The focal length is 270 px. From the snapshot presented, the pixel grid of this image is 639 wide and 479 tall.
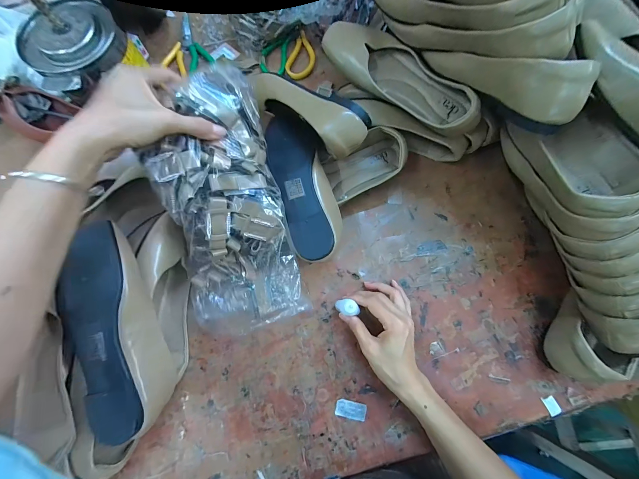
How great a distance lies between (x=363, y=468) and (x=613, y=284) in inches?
14.41

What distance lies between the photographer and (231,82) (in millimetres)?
295

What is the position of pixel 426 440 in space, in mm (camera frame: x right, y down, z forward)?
(138, 261, 354)

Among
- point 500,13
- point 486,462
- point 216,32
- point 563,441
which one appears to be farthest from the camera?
point 563,441

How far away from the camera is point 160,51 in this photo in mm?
507

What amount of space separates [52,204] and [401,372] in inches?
14.71

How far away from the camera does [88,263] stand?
0.30m

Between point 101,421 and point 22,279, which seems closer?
point 22,279

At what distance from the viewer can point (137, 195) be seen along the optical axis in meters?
0.41

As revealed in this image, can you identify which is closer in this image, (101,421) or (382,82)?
(101,421)

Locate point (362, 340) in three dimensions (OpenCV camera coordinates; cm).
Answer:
(5.4, 12.9, 34.9)

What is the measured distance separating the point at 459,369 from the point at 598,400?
17.8 centimetres

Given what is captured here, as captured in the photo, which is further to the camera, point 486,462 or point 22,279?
point 486,462

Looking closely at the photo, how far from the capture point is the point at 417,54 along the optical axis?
1.247ft

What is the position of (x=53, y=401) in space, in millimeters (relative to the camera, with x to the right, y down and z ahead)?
(-291, 177, 297)

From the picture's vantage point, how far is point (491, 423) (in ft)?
1.18

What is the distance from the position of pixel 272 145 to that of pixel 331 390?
350 millimetres

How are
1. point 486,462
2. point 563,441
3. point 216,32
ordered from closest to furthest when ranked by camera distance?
point 486,462, point 216,32, point 563,441

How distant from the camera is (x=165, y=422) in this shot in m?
0.37

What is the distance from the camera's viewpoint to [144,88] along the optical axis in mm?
263

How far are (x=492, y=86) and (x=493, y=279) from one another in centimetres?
26.0

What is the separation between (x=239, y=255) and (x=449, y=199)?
337 millimetres

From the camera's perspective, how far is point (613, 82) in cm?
29.0
